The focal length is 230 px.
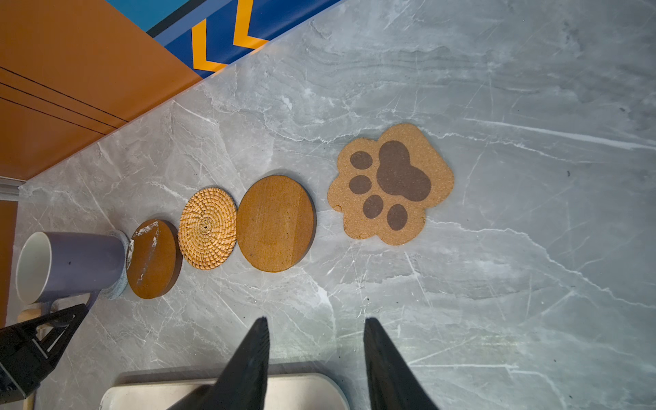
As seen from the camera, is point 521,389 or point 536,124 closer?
point 521,389

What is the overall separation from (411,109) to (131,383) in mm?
521

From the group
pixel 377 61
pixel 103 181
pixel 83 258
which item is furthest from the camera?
pixel 103 181

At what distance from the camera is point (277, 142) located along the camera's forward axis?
0.308 m

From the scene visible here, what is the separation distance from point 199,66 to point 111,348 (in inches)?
17.69

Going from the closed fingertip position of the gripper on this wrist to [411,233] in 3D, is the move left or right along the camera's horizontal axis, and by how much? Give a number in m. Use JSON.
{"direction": "right", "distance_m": 0.089}

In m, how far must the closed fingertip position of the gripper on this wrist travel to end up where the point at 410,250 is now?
0.164

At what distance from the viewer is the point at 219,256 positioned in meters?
0.309

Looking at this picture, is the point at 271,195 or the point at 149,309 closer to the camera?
the point at 271,195

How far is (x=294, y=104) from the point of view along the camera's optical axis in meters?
0.308

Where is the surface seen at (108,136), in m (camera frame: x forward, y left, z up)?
(0.455, 0.423, 0.118)

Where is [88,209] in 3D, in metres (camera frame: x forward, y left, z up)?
(0.441, 0.447, -0.016)

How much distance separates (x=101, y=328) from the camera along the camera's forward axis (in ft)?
1.244

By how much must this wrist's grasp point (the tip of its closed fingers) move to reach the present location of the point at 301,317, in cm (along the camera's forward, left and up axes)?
(16.7, 2.3, -7.4)

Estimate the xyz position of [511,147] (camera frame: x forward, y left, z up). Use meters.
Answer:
(0.213, -0.178, 0.046)

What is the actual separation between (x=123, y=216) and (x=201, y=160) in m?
0.188

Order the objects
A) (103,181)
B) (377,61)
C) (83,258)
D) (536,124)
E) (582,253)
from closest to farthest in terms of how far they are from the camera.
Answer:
1. (582,253)
2. (536,124)
3. (377,61)
4. (83,258)
5. (103,181)

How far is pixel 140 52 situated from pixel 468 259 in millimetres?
502

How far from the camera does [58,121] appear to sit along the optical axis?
435mm

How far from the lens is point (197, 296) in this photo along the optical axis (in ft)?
1.046

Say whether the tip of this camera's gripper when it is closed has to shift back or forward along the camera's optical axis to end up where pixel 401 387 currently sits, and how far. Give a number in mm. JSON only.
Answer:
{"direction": "back", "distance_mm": 34}

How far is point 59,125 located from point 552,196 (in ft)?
2.500

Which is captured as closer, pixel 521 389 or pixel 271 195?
pixel 521 389

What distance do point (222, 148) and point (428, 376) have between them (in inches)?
14.00

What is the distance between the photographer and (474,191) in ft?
0.720

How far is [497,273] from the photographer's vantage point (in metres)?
0.204

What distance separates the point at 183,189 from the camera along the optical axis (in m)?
0.358
